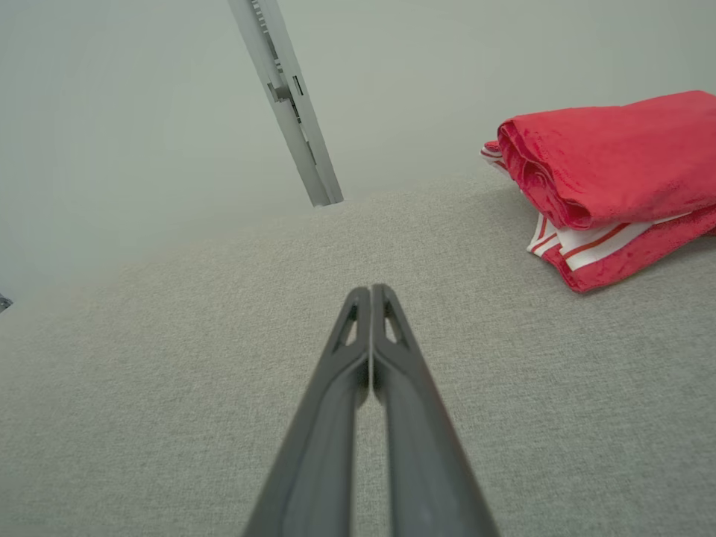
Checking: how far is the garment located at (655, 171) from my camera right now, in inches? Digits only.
9.1

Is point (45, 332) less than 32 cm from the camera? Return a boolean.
False

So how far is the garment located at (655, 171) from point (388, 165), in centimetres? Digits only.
56.6

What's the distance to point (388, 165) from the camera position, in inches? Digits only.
30.0

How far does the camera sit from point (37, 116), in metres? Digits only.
0.742

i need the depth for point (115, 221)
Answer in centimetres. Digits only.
88.1

